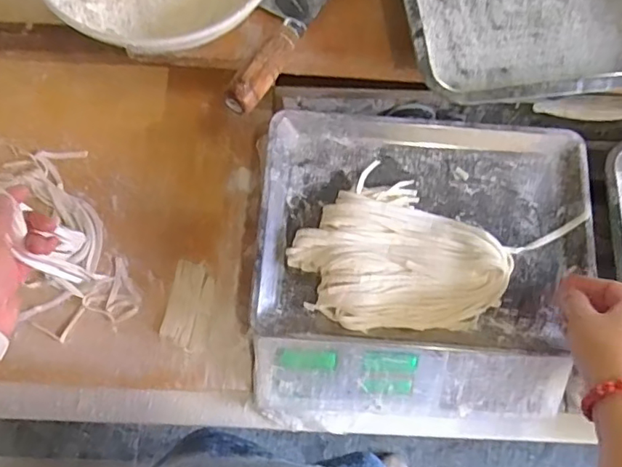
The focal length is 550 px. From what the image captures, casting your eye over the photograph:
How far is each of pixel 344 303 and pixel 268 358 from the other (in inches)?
4.39

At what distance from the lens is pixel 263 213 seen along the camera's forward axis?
571 mm

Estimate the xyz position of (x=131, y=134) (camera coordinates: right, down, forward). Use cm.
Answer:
(-22.9, -12.6, 69.9)

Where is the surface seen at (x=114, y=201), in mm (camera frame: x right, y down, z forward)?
(-241, -40, 669)

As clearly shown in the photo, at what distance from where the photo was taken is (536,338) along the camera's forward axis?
0.534m

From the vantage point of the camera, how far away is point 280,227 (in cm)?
57.3

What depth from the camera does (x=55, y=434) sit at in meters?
1.274

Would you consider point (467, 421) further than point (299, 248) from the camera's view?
Yes

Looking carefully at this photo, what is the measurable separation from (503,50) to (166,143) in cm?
41.2

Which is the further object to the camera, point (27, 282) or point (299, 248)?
point (27, 282)

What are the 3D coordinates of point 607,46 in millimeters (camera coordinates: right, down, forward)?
(287, -181, 530)

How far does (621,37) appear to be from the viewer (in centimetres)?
53.5

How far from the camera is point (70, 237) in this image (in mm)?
625

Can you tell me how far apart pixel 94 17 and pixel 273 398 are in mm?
415

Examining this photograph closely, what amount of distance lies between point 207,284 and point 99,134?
0.251 metres

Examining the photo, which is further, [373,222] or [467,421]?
[467,421]

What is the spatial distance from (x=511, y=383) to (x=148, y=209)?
463 mm

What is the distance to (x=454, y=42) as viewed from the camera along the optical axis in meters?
0.522

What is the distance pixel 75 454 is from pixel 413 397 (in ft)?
3.349

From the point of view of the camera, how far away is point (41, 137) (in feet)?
2.364

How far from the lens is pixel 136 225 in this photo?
0.661 meters
